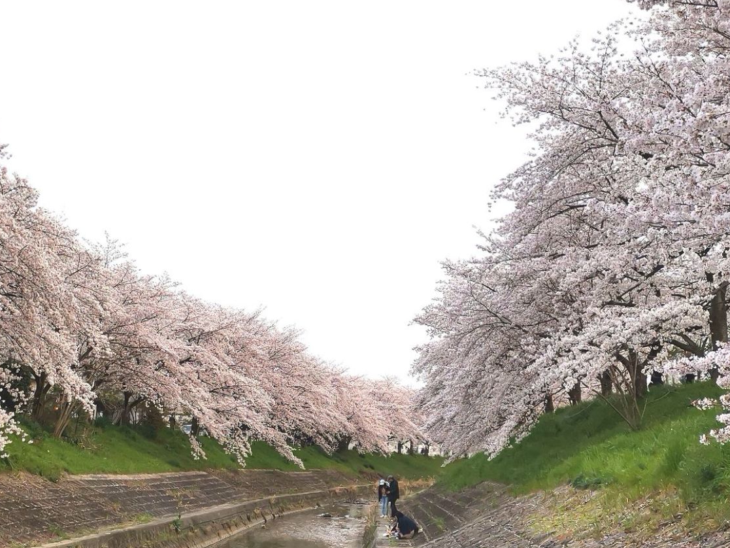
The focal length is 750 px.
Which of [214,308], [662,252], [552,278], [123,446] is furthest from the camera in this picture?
[214,308]

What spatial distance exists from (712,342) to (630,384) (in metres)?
4.57

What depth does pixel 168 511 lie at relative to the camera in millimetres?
27740

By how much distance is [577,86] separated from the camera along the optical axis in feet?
55.2

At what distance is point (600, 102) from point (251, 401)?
29.4m

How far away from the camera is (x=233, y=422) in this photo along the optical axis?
38372 mm

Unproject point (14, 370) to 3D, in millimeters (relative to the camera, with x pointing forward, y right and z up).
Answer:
(26659, -13145, -3630)

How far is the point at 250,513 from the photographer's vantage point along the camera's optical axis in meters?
35.4

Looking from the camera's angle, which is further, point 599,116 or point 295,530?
point 295,530

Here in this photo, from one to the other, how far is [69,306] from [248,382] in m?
22.4

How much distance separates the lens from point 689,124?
640 cm

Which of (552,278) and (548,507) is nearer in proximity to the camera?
(548,507)

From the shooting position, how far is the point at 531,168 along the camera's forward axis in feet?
59.5

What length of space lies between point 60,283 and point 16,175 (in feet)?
8.65

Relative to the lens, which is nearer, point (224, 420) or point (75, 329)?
point (75, 329)

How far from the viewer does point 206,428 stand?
120ft

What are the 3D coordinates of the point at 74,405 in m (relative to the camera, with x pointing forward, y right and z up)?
(29.74, -12.03, -5.44)

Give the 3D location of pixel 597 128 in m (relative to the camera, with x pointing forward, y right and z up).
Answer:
(16.75, 4.91, 3.13)

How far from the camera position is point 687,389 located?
21.1 meters

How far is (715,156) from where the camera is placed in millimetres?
6839

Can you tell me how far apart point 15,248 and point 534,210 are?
468 inches

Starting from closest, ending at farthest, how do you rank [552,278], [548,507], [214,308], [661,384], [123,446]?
[548,507] → [552,278] → [661,384] → [123,446] → [214,308]

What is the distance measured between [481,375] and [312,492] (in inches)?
1113
